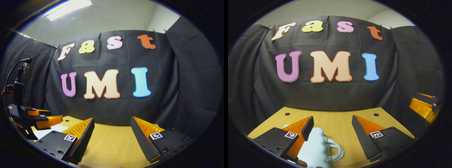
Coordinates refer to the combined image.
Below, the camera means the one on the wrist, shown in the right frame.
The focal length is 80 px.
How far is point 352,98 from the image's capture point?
0.644 meters

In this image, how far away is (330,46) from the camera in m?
0.531

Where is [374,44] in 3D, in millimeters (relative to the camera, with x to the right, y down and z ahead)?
(348, -443, 579)

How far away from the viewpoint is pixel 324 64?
54.8 cm

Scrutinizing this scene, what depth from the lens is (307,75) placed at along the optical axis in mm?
547

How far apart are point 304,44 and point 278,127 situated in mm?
767

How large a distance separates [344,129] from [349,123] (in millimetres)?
77

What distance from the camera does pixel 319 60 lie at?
1.761ft

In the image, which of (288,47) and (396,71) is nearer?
(288,47)

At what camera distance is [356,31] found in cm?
53.2

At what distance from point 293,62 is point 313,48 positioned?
21.1 centimetres

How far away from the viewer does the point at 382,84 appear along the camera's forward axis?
651 mm

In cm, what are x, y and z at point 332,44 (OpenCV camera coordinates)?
(-5.2, -37.2, 52.8)

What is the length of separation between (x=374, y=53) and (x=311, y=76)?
1.985 feet

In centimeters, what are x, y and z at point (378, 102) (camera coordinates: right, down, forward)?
(40.7, 22.0, 69.3)

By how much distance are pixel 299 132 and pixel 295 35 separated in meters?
0.782

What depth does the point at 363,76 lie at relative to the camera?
618 millimetres

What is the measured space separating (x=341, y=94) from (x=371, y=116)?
34.2cm

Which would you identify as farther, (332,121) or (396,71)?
(396,71)

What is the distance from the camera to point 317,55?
0.526 metres

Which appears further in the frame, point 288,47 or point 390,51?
point 390,51
